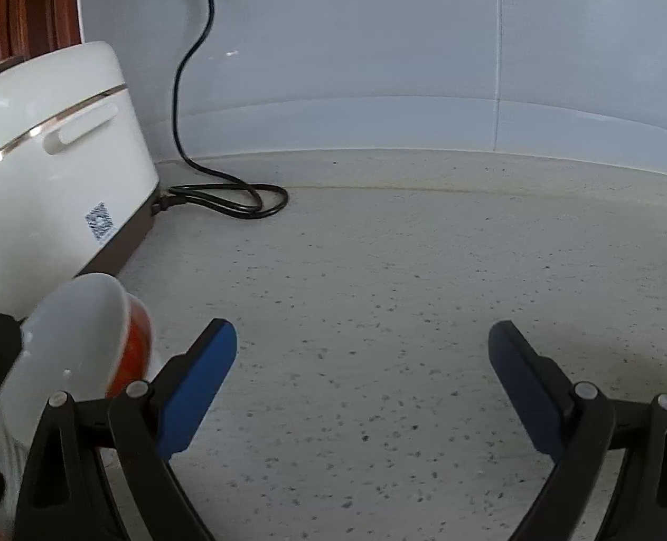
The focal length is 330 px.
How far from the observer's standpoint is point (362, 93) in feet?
0.889

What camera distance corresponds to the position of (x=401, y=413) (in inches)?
5.90

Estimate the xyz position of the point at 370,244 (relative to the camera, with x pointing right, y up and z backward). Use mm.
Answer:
(29, 20, -254)

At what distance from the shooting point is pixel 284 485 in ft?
0.415

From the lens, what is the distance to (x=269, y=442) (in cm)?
14.4

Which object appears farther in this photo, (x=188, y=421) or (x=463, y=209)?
(x=463, y=209)

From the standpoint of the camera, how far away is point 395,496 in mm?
117

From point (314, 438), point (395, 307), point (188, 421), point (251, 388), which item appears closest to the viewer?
point (188, 421)

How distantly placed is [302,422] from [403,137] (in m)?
0.261

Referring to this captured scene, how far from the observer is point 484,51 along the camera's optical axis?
213 millimetres

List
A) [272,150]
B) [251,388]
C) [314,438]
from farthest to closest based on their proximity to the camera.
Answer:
[272,150], [251,388], [314,438]

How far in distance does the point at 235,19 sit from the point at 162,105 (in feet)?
0.474

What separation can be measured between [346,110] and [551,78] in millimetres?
202

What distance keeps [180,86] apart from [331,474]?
15.30 inches

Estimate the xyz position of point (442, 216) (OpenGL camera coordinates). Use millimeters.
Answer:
(96, 46, -272)

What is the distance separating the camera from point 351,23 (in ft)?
0.743

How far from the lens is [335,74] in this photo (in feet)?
0.866

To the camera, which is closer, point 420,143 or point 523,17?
point 523,17

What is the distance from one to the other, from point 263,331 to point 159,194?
22.3 cm

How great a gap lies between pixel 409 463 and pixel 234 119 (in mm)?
345

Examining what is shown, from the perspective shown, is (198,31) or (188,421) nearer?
(188,421)

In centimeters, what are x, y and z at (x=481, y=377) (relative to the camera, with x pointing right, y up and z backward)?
(7.8, -6.0, -15.6)

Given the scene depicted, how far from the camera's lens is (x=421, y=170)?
0.300m
